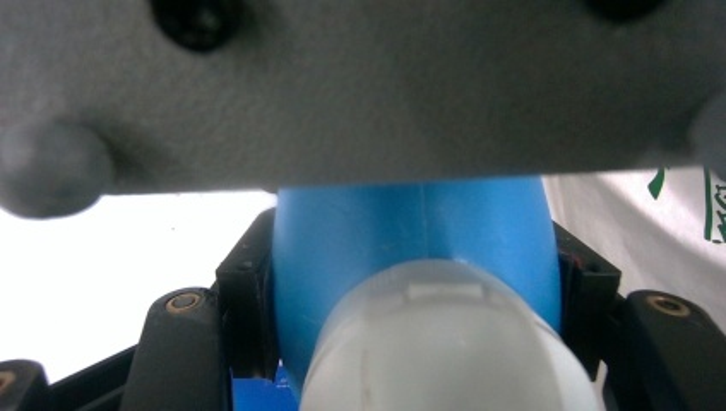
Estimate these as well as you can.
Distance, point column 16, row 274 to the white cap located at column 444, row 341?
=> 46 cm
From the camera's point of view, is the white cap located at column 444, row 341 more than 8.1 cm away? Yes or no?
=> no
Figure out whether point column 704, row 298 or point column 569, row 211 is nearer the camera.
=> point column 704, row 298
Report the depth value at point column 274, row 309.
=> 7 cm
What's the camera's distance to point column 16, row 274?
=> 36 cm
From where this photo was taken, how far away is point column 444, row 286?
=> 6 cm
